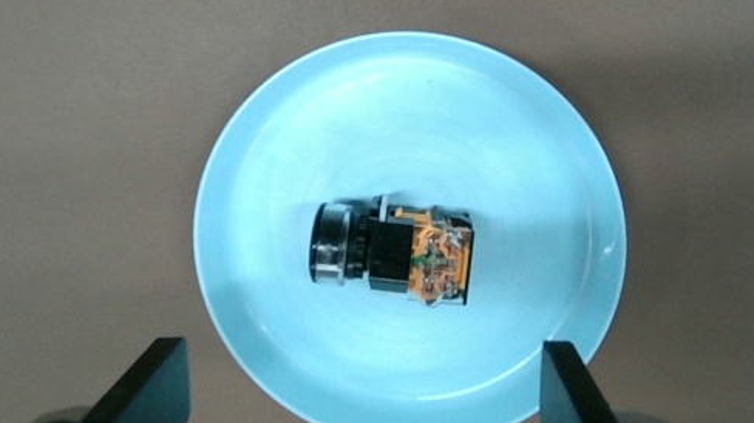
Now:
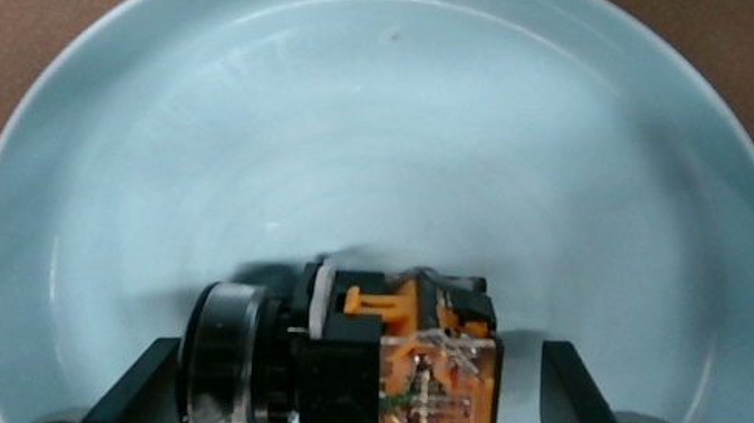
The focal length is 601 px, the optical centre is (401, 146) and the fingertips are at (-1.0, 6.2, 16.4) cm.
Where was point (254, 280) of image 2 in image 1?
[346, 203]
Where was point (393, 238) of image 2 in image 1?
[420, 188]
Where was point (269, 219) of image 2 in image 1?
[355, 173]
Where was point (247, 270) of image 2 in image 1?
[341, 200]
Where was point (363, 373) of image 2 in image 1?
[404, 241]
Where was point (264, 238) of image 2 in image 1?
[351, 183]
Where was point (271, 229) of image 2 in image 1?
[355, 178]
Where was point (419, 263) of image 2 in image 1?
[434, 202]
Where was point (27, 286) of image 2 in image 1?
[221, 206]
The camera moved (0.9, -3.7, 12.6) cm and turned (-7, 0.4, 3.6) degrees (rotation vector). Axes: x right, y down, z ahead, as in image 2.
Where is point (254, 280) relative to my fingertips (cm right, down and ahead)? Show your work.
Same point in image 1: (346, 203)
Lens distortion: small
Corrected for the turn = (346, 203) rotated by (7, -0.4, -3.6) degrees = (343, 133)
Disparity in y = 133 - 280 = -147 px
Pixels from centre = 133 - 146 = -13 px
Depth = (focal length × move down - pixels from centre × move ahead) / disparity = (601 × (-3.7) - (-13) × 12.6) / (-147) = (-2223.7 - (-163.8)) / (-147) = -2059.9 / (-147) = 14.0 cm
Right of the camera = (x - centre x) × depth / focal length = (254 - 401) × 14.0 / 601 = -3.4 cm
Down from the camera = (y - centre y) × depth / focal length = (280 - 146) × 14.0 / 601 = 3.1 cm
From the fingertips = (right, down, depth) - fingertips = (-3.4, 3.1, 14.0) - (-1.0, 6.2, 16.4) = (-2.4, -3.1, -2.4) cm
Would the fingertips close on that exact spot? no
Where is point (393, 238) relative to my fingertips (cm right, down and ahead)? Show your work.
Same point in image 1: (420, 188)
Lens distortion: small
Corrected for the turn = (420, 188) rotated by (7, -0.4, -3.6) degrees = (416, 113)
Disparity in y = 113 - 238 = -125 px
Pixels from centre = 113 - 146 = -33 px
Depth = (focal length × move down - pixels from centre × move ahead) / disparity = (601 × (-3.7) - (-33) × 12.6) / (-125) = (-2223.7 - (-415.8)) / (-125) = -1807.9 / (-125) = 14.5 cm
Right of the camera = (x - centre x) × depth / focal length = (393 - 401) × 14.5 / 601 = -0.2 cm
Down from the camera = (y - centre y) × depth / focal length = (238 - 146) × 14.5 / 601 = 2.2 cm
From the fingertips = (right, down, depth) - fingertips = (-0.2, 2.2, 14.5) - (-1.0, 6.2, 16.4) = (0.8, -4.0, -1.9) cm
Would the fingertips close on that exact spot? no
